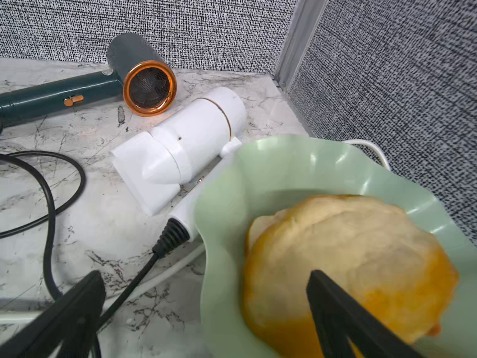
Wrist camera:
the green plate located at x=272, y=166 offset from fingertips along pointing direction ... 14 cm
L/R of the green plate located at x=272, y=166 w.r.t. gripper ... Right
